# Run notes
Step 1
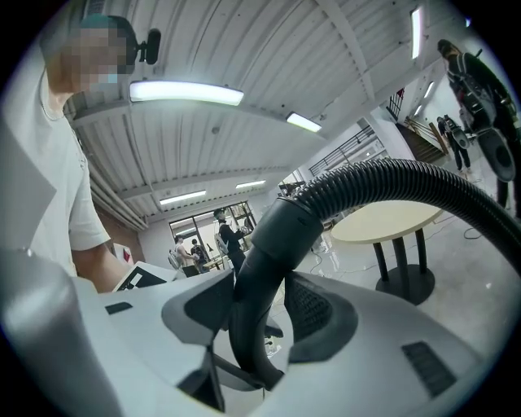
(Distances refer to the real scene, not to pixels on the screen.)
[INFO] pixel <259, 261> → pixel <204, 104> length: 1.86m.
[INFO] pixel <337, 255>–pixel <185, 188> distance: 3.92m.
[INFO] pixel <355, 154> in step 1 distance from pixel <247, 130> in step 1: 3.07m.
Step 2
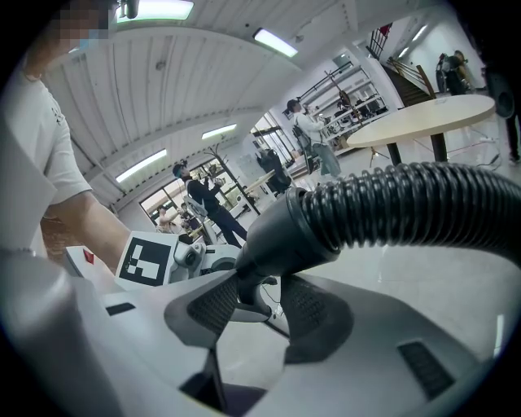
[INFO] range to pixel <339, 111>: 2.27m.
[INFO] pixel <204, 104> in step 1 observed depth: 1.16m.
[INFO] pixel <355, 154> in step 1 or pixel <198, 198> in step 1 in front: Pixel <355, 154> in step 1.
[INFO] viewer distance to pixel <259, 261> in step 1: 0.10m.
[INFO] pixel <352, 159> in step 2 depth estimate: 2.19m.
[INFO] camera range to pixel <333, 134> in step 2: 2.70m.
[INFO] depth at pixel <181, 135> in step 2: 2.42m.
